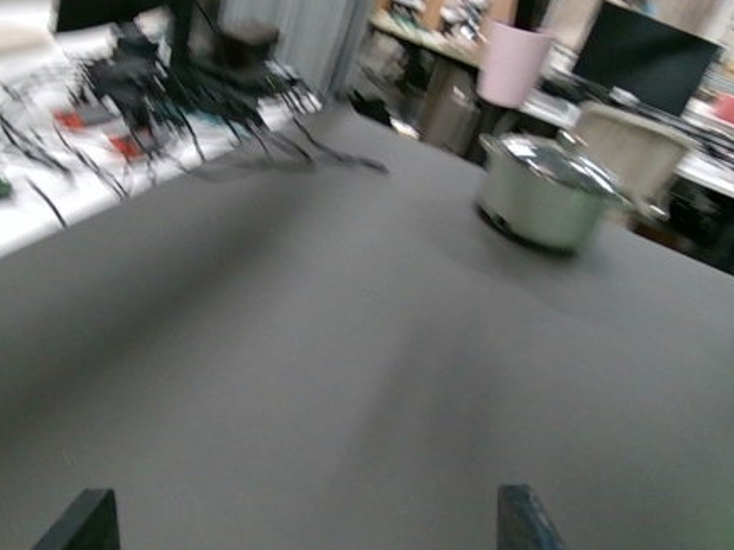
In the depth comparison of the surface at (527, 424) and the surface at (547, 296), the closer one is the surface at (527, 424).
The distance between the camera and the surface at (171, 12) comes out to 1172 mm.
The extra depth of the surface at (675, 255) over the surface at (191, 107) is 253 mm.
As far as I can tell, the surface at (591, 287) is 1161 mm from the camera.
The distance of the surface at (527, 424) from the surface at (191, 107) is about 839 mm.
